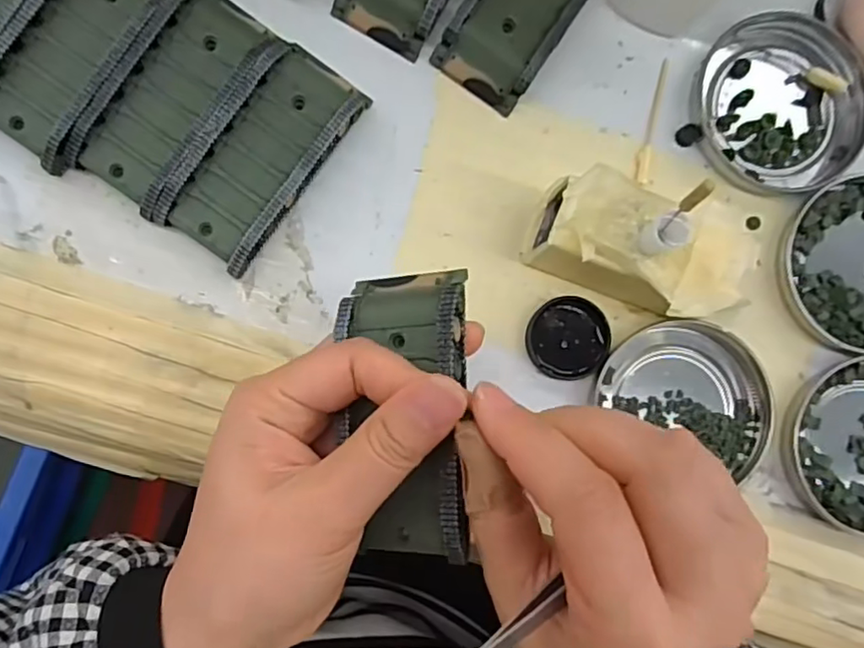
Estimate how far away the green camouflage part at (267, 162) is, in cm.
25.8
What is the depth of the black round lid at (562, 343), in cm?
26.8
